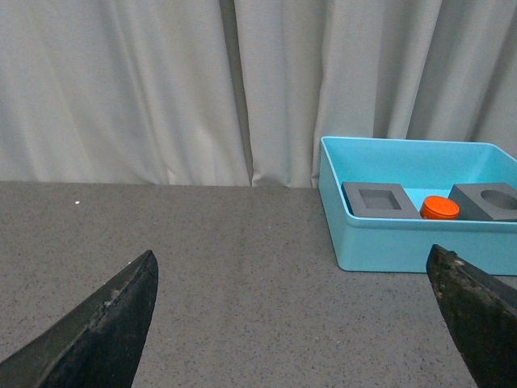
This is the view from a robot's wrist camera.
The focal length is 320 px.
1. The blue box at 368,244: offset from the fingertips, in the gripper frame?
right 5.2 in, down 7.5 in, forward 9.8 in
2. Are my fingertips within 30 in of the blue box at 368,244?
yes
